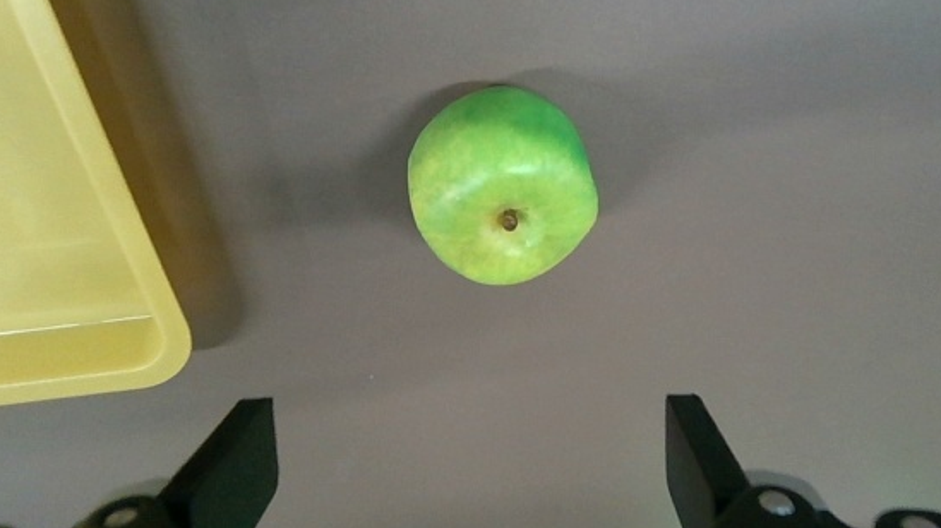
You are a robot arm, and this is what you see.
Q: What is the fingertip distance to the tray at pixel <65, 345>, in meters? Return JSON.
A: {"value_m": 0.295}
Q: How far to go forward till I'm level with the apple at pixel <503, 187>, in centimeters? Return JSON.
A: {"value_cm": 9.5}
